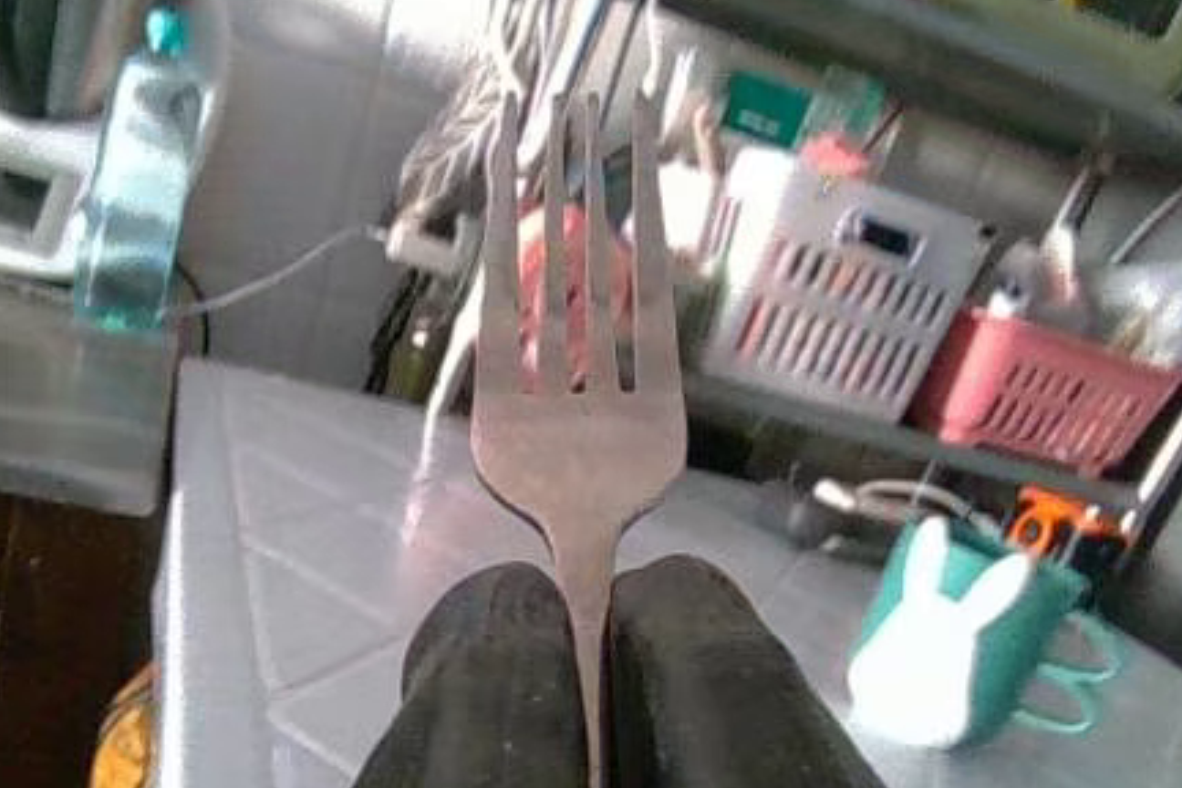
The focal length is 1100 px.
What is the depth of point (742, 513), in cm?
87.8
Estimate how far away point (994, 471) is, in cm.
107.4
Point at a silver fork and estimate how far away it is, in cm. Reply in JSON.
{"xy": [581, 463], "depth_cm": 11.8}
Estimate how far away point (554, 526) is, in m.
0.112
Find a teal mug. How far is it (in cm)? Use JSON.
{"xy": [964, 622], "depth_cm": 49.5}
